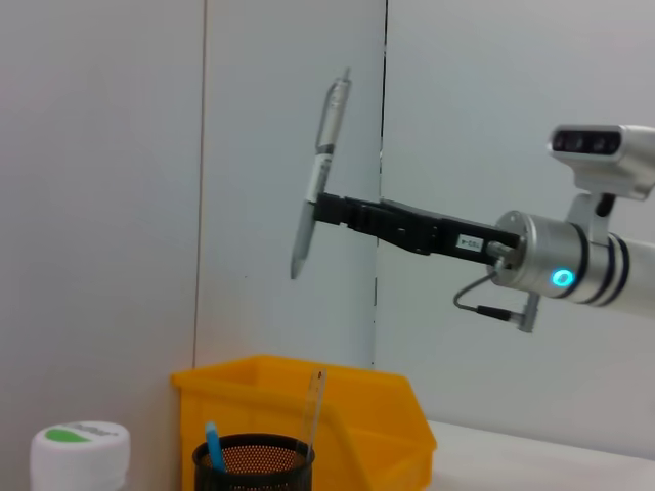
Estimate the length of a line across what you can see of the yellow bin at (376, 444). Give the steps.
True size: about 23.2 cm
Edges: (181, 423), (427, 423)
Size in the image = 427 - 181 = 246 px
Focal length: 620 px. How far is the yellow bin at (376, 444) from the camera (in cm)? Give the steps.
Distance from the camera = focal length * true size / size in the image = 620 * 23.2 / 246 = 58.5 cm
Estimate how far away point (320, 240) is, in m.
0.83
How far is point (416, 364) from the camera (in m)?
0.94
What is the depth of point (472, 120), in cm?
89.5
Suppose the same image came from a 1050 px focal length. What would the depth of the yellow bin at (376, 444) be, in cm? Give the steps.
Distance from the camera = focal length * true size / size in the image = 1050 * 23.2 / 246 = 99.0 cm
